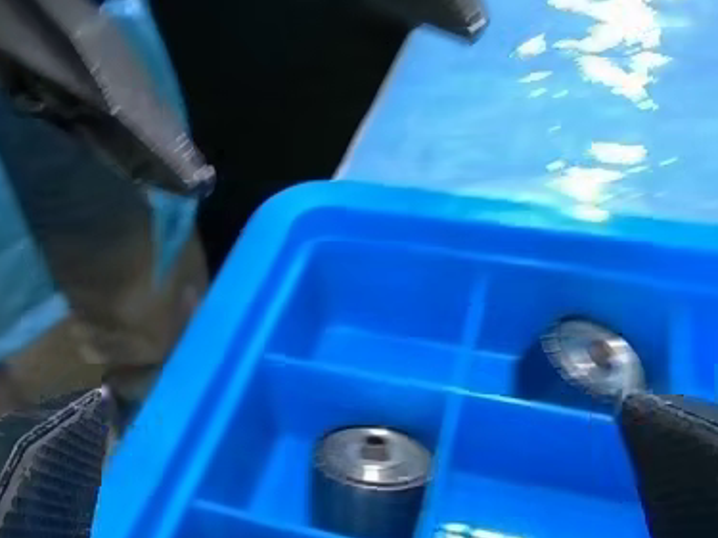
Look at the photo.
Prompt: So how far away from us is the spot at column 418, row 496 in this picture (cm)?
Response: Its depth is about 18.6 centimeters.

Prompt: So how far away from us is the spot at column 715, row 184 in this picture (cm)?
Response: Its depth is about 34.0 centimeters.

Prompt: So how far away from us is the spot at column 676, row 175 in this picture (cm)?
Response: Its depth is about 34.7 centimeters.

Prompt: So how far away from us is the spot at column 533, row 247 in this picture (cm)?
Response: Its depth is about 22.2 centimeters.

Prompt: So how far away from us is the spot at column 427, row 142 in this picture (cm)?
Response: Its depth is about 37.1 centimeters.

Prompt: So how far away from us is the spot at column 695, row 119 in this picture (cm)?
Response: Its depth is about 38.4 centimeters.

